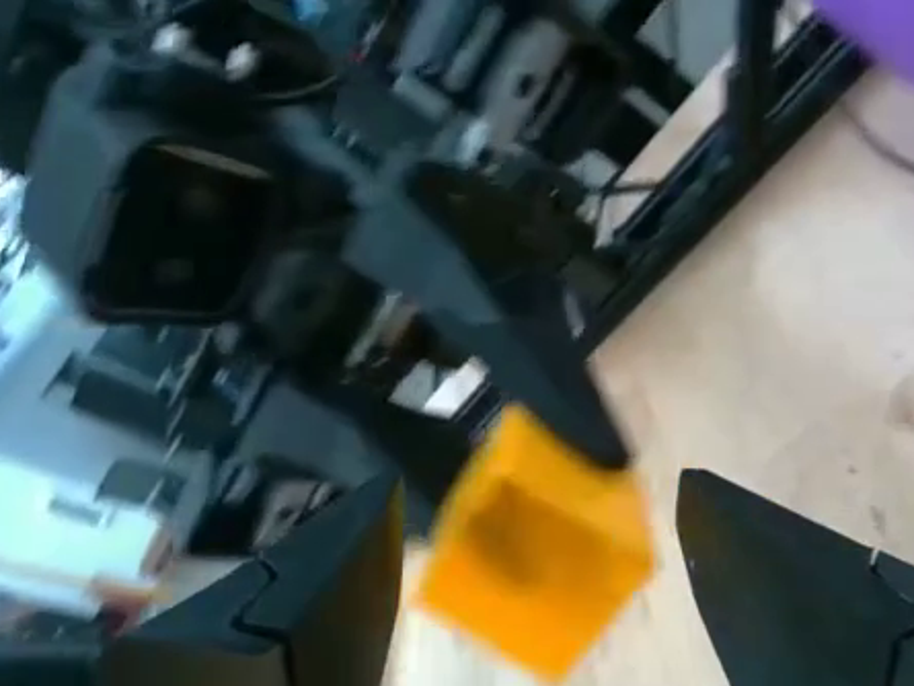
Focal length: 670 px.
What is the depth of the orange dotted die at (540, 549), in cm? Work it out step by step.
Physical span: about 3.8 cm
Edges: (487, 641), (591, 464)
Span in pixels = sqrt((591 - 487)^2 + (641 - 464)^2) = 205 px
Depth = focal length * physical span / span in pixels = 670 * 3.8 / 205 = 12.4 cm
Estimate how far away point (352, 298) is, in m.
0.179
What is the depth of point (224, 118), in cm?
16.5
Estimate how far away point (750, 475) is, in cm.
34.6
